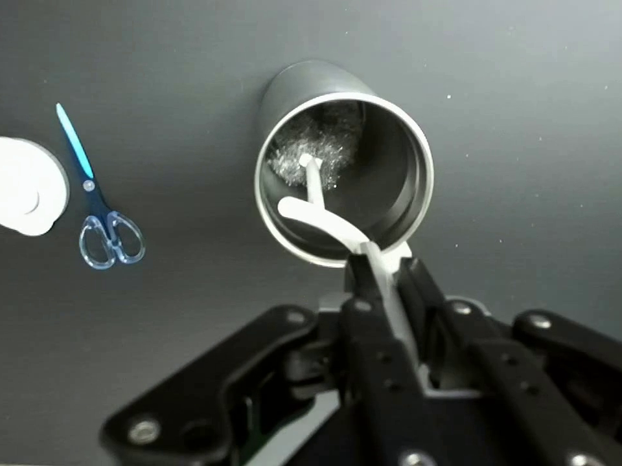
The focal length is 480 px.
the surface at (164, 401) or the surface at (151, 320) nearer to camera
=> surface at (164, 401)
Distance of the lid at (13, 183) from the lens, in inches? Digits only.
=> 16.9
From the camera, how far is the surface at (462, 316), in inches? Digits only.
=> 4.9
From where the camera stands, is the surface at (432, 442) or the surface at (205, 309) closer?
=> surface at (432, 442)
Distance, the surface at (151, 320) to the lid at (13, 183), in inches? Digits only.
=> 7.4
